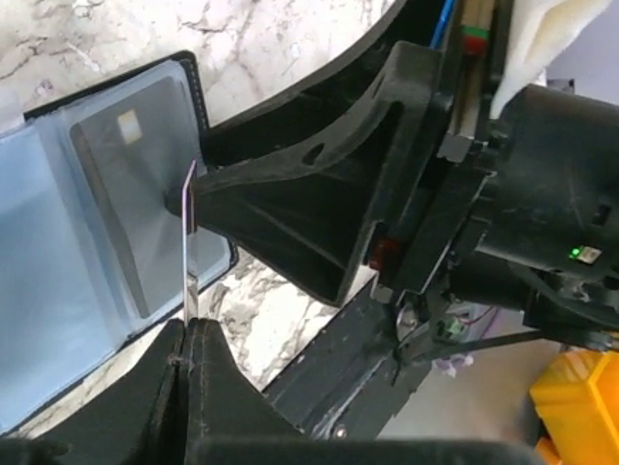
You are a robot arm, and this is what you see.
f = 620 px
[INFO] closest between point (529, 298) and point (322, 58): point (322, 58)
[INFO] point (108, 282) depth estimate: 0.227 m
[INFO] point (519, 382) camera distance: 0.754 m
